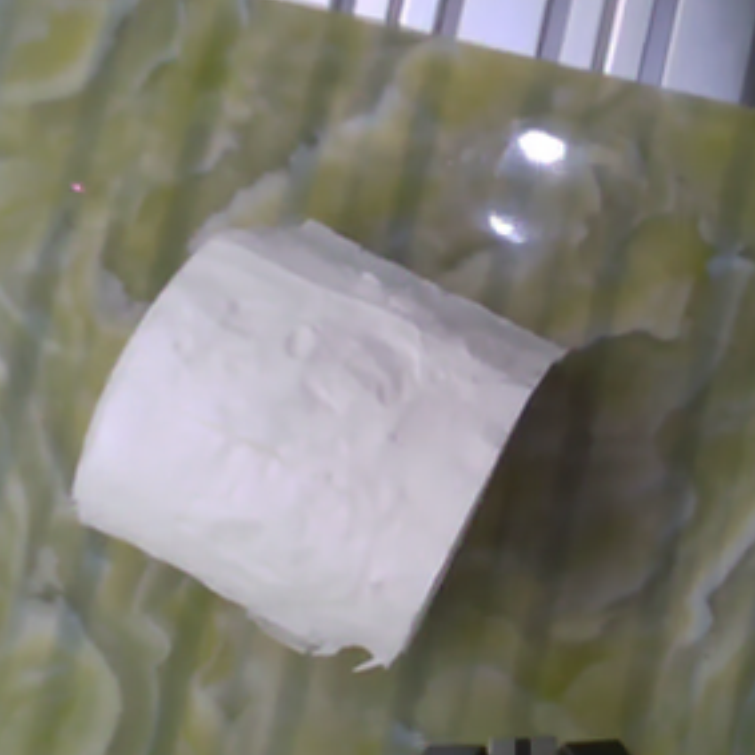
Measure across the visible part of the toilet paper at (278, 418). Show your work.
Actual size: about 10.6 cm
Opposite edges: (132, 341), (464, 517)
Apparent size = sqrt((464 - 132)^2 + (517 - 341)^2) = 376 px
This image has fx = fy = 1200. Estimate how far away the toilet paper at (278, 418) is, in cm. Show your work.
Distance from the camera = focal length * actual size / apparent size = 1200 * 10.6 / 376 = 33.8 cm
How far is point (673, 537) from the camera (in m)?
0.439
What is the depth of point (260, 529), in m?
0.341
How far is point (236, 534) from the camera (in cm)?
34.3
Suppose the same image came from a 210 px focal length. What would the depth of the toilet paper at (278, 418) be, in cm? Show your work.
Distance from the camera = focal length * actual size / apparent size = 210 * 10.6 / 376 = 5.9 cm
